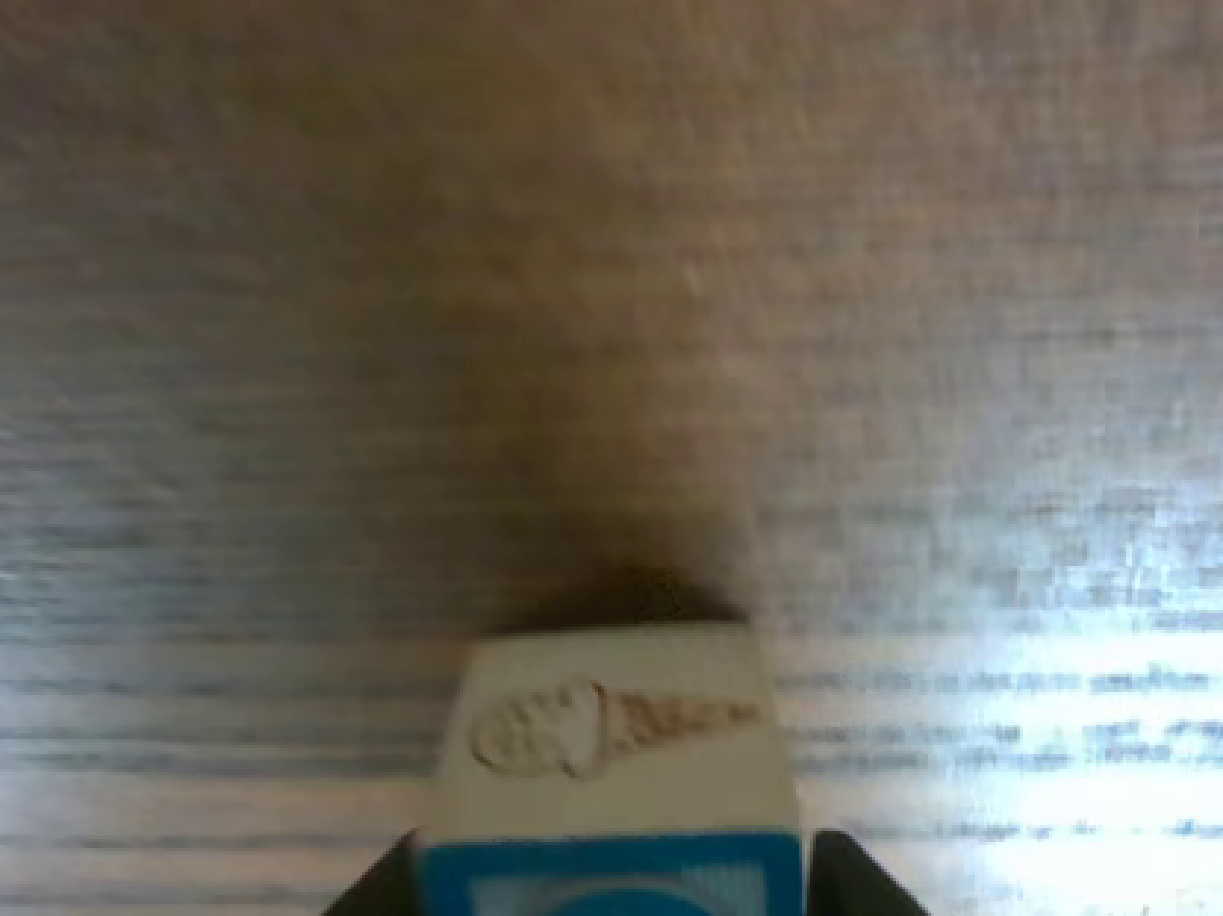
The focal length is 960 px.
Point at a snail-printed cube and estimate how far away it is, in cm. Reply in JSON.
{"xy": [611, 858], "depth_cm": 7.4}
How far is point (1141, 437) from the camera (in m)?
0.089
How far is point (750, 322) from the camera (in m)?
0.085
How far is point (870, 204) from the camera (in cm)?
8.1
